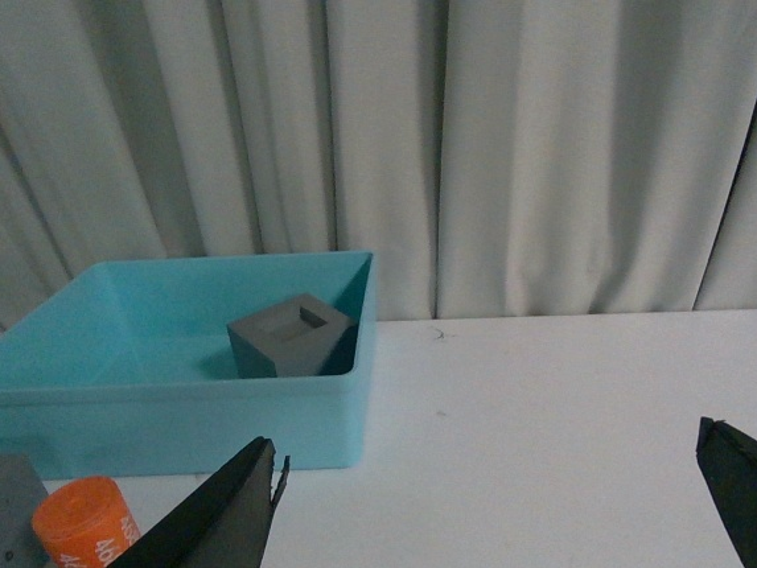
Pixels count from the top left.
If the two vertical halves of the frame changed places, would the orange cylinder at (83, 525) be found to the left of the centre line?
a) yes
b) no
b) no
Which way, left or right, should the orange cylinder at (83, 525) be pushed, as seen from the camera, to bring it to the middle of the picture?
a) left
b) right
b) right
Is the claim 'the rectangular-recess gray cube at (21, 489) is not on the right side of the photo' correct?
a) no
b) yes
b) yes
